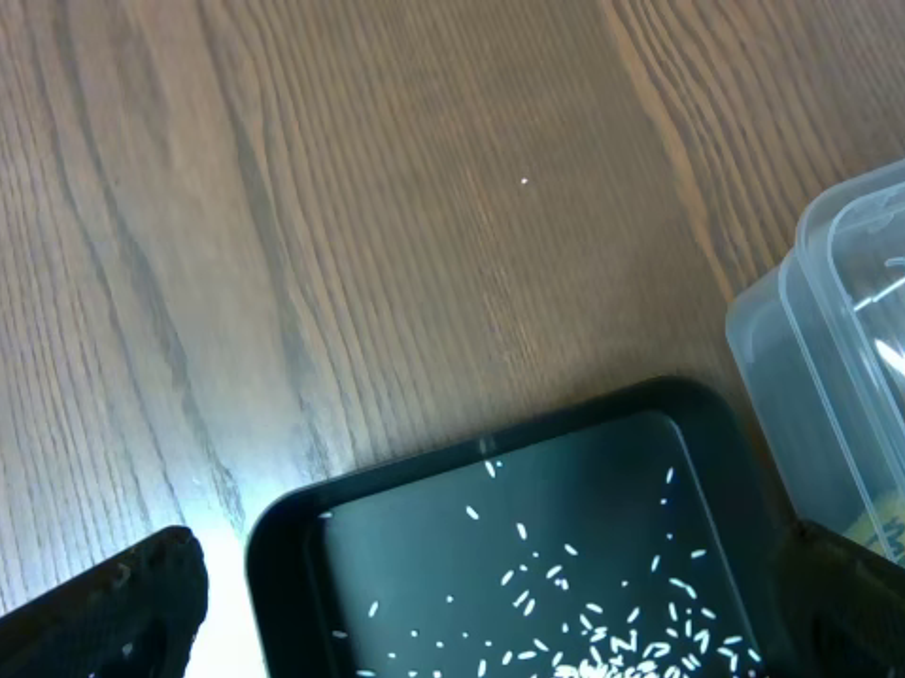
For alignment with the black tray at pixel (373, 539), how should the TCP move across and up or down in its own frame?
Go 46 mm to the left and 115 mm down.
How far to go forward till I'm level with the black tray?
Still 124 mm.
